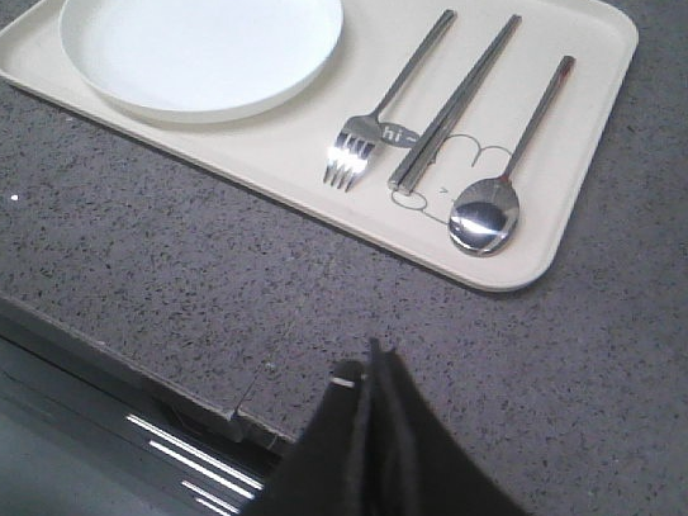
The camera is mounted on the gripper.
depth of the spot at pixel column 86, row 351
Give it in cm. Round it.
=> 32cm
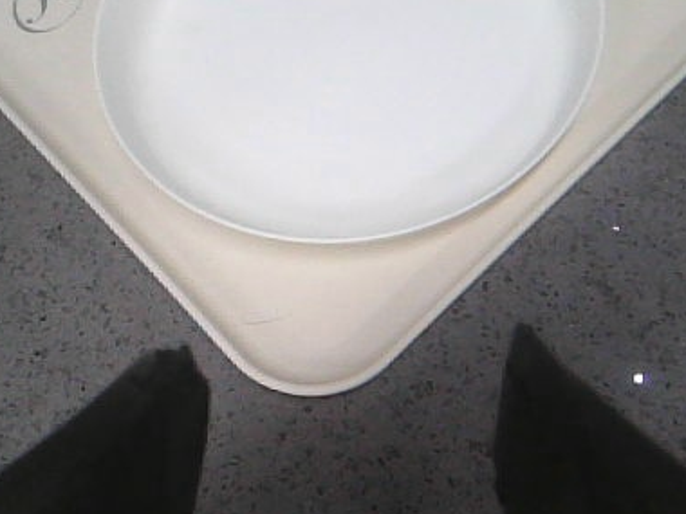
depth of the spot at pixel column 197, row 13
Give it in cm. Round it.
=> 35cm
